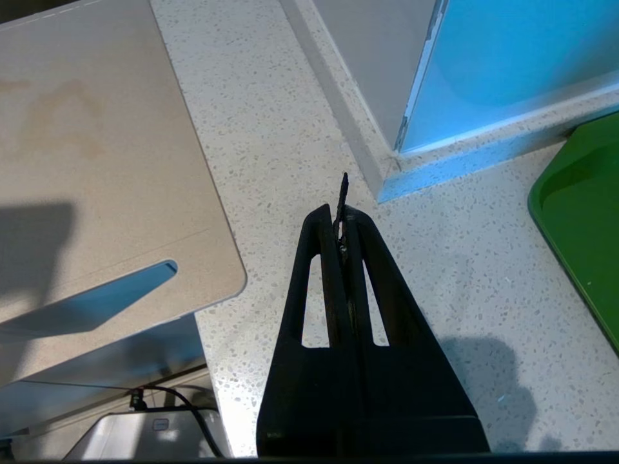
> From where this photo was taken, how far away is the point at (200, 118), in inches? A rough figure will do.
16in.
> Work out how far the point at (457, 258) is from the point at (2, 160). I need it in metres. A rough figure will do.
0.41m.
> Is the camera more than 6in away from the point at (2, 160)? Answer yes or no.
Yes.
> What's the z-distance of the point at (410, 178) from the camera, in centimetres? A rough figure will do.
34cm.
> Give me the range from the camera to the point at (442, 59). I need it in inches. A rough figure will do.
10in.
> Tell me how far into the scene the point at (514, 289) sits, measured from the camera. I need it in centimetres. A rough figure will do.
33cm.
